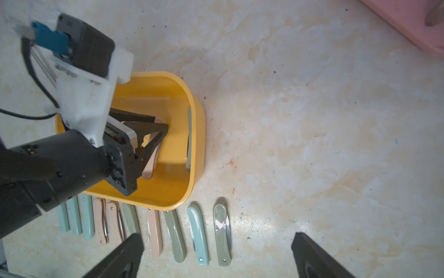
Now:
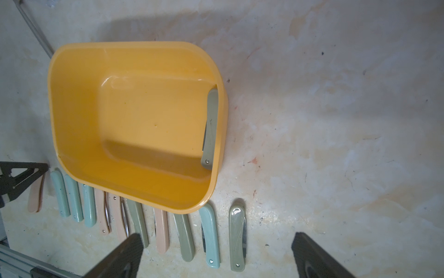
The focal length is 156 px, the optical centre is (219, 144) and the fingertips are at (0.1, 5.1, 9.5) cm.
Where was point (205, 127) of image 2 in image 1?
[188, 137]
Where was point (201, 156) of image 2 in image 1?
[186, 162]
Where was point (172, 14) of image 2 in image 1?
[157, 48]
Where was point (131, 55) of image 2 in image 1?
[124, 83]
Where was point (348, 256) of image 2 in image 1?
[317, 239]
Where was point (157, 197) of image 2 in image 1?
[148, 198]
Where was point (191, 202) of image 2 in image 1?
[176, 200]
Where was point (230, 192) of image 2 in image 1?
[213, 192]
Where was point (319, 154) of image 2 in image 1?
[282, 152]
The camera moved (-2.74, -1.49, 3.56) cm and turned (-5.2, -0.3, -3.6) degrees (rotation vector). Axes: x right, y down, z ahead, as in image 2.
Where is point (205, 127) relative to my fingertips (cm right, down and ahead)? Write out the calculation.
Same point in image 1: (188, 137)
Lens distortion: small
Corrected for the turn = (188, 137) rotated by (5.2, 0.3, 3.6) degrees = (190, 121)
Disparity in x = 190 − 205 = -15 px
Pixels from centre = 190 − 219 = -29 px
Depth = (focal length × move right − pixels from centre × move ahead) / disparity = (156 × (-2.74) − (-29) × 3.56) / (-15) = (-427.44 − (-103.24)) / (-15) = -324.2 / (-15) = 21.6 cm
Right of the camera = (x − centre x) × depth / focal length = (205 − 219) × 21.6 / 156 = -1.9 cm
Down from the camera = (y − centre y) × depth / focal length = (127 − 144) × 21.6 / 156 = -2.4 cm
Offset = (right, down, depth) − fingertips = (-1.9, -2.4, 21.6) − (0.1, 5.1, 9.5) = (-2.0, -7.5, 12.1) cm
Between the fingers? no
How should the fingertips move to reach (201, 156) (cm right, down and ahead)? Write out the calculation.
Same point in image 1: (186, 162)
Lens distortion: small
Corrected for the turn = (186, 162) rotated by (5.2, 0.3, 3.6) degrees = (186, 146)
Disparity in x = 186 − 201 = -15 px
Pixels from centre = 186 − 219 = -33 px
Depth = (focal length × move right − pixels from centre × move ahead) / disparity = (156 × (-2.74) − (-33) × 3.56) / (-15) = (-427.44 − (-117.48)) / (-15) = -309.96 / (-15) = 20.7 cm
Right of the camera ≈ -2.3 cm
Down from the camera ≈ 1.4 cm
Offset = (right, down, depth) − fingertips = (-2.3, 1.4, 20.7) − (0.1, 5.1, 9.5) = (-2.4, -3.7, 11.2) cm
Between the fingers? no
